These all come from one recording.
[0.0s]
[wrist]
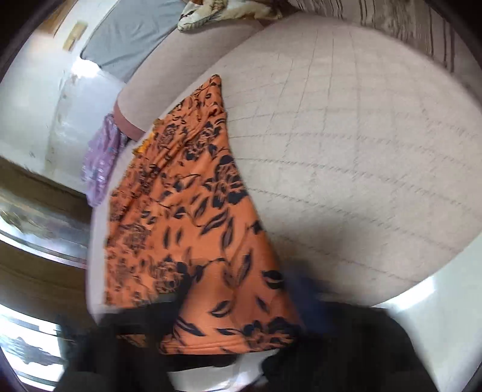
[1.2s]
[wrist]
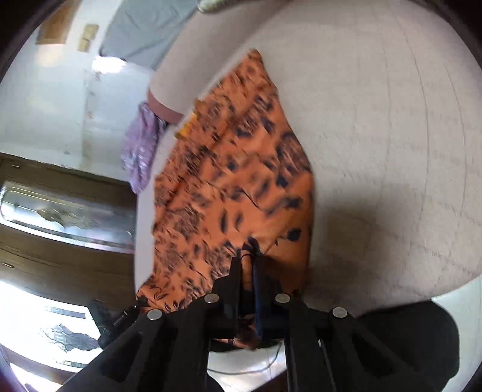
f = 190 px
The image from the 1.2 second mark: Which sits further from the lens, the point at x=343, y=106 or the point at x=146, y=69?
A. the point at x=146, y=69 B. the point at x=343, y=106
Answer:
A.
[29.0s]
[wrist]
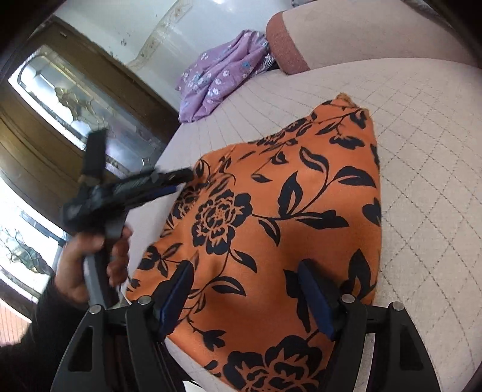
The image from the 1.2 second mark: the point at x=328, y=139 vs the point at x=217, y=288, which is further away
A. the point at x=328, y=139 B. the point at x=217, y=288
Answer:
A.
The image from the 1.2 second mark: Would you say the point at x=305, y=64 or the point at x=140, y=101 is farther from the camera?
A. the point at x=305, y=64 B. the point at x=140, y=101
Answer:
B.
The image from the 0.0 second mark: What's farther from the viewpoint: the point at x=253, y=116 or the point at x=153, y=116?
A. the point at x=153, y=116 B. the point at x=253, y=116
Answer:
A.
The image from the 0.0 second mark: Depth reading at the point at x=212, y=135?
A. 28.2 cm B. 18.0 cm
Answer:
A.
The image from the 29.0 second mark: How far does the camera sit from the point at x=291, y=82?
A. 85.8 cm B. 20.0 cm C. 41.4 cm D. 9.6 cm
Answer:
C.
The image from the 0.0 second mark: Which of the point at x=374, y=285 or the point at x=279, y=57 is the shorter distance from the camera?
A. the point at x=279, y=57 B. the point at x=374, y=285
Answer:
B.
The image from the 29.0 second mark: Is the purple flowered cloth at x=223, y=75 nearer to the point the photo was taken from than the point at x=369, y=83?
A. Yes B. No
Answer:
B.
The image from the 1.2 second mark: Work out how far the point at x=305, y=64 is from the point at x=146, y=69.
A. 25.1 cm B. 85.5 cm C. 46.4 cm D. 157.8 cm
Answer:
B.
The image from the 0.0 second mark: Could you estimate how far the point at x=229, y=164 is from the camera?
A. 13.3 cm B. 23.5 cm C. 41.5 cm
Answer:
B.
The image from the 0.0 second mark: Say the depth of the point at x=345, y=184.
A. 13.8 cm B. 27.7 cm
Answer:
A.
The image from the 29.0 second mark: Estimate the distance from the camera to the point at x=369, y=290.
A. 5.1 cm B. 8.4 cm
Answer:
B.
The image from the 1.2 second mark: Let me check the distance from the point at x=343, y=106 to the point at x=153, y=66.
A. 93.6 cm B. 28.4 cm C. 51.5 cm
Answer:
A.
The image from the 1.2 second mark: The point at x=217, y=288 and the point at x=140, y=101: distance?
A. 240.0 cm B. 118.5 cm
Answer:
B.
